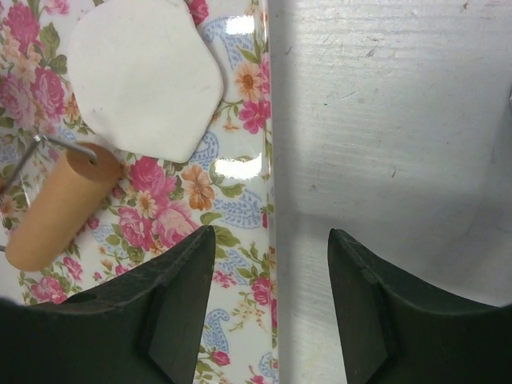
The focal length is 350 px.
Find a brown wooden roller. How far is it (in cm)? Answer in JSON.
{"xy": [81, 182], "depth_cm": 18.6}
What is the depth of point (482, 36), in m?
0.129
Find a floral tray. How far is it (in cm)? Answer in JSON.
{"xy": [170, 198], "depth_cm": 20.2}
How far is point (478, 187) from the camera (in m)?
0.144
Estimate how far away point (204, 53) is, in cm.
16.5
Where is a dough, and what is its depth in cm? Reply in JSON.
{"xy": [144, 74], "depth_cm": 18.0}
